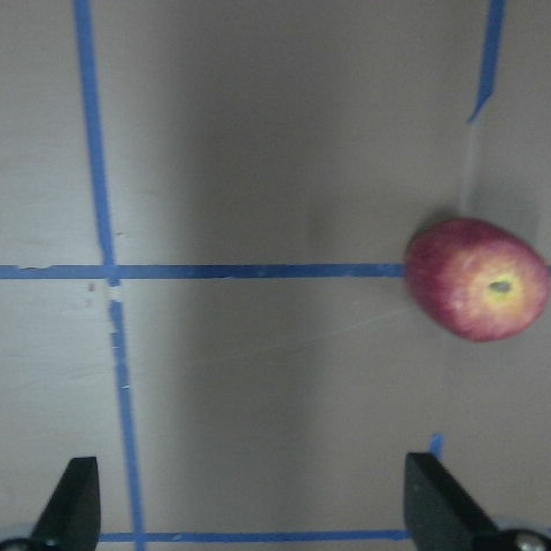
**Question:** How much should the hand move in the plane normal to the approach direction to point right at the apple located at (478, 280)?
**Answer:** Right: 14.2 centimetres; up: 3.9 centimetres.

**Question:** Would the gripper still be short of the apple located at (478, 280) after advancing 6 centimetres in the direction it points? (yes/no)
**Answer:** Yes.

